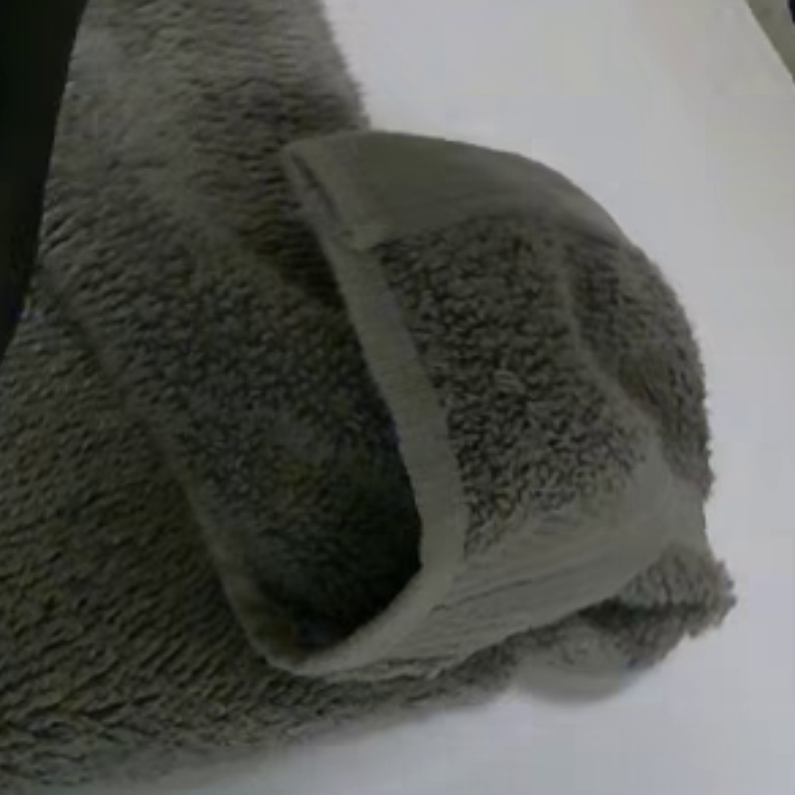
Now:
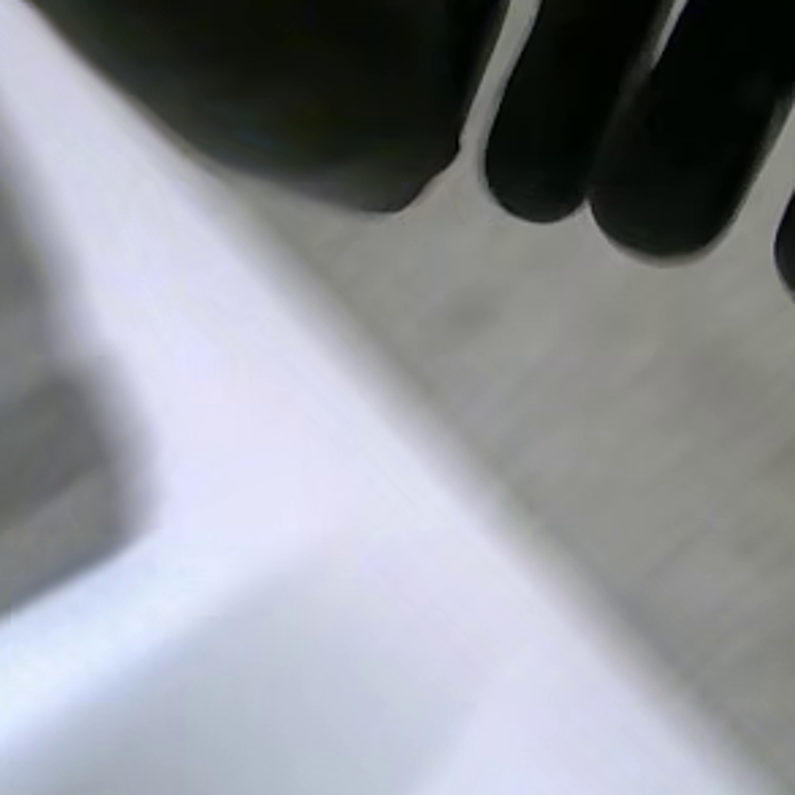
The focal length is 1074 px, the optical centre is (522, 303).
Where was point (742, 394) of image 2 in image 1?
out of view
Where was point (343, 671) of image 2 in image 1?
out of view
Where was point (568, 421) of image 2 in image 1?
out of view
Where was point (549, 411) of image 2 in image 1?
out of view
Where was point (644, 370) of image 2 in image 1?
out of view
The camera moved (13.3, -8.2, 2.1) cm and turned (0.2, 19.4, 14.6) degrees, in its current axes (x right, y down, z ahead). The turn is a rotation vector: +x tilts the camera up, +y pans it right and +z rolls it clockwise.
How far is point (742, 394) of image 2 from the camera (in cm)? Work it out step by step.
Same point in image 1: out of view, so can't triangulate
Depth ≈ 57.0 cm
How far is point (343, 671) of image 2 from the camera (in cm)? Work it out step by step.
Same point in image 1: out of view, so can't triangulate
Depth ≈ 50.2 cm
